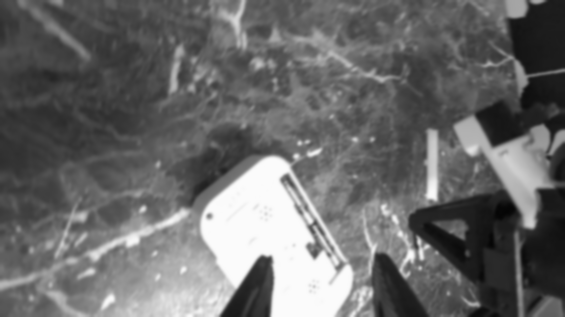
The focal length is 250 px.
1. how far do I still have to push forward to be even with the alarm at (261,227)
around 2.8 in
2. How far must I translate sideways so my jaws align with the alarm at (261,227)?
left by 1.6 in
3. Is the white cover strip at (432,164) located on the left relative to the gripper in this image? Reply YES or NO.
NO
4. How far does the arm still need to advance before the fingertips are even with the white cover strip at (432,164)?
around 9.6 in
